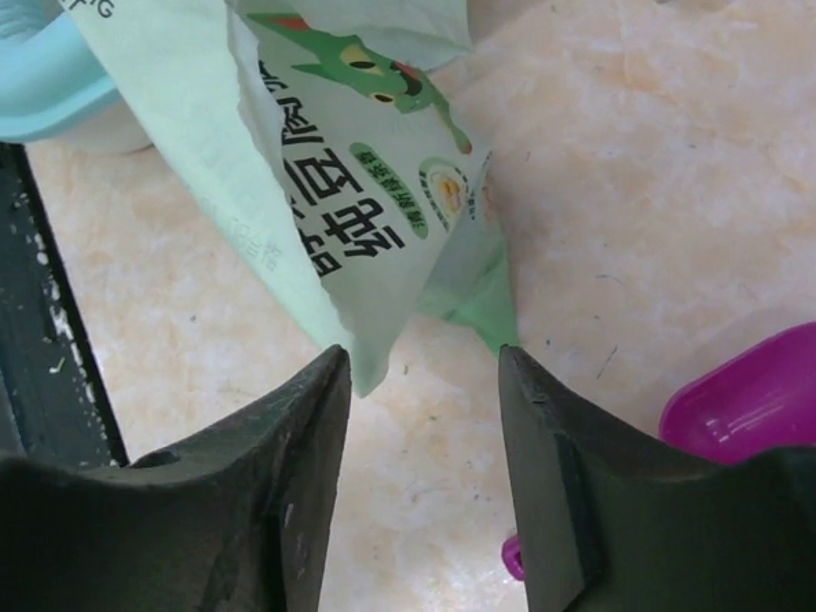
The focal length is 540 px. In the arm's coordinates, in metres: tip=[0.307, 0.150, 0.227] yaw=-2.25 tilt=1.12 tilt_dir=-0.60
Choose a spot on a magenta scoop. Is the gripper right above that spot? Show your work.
Magenta scoop: at (800, 385)
Where the gripper would land: (481, 392)
Offset right in the picture ≈ 0.172 m
Offset up in the picture ≈ 0.000 m
Picture right, in the arm's axes = (cos(yaw), sin(yaw)) = (cos(-2.25), sin(-2.25)) = (-0.628, -0.778)
Picture up, in the arm's axes = (-sin(yaw), cos(yaw)) = (0.778, -0.628)
Move = offset right × picture right + offset up × picture up = 0.172 × (-0.628, -0.778) + 0.000 × (0.778, -0.628) = (-0.108, -0.134) m
Target = tip + move = (0.307, 0.150) + (-0.108, -0.134) = (0.199, 0.016) m
Distance to move = √((-0.108)² + (-0.134)²) = 0.172 m
Lined up (within 0.02 m)? 0.172 ≥ 0.02, so no
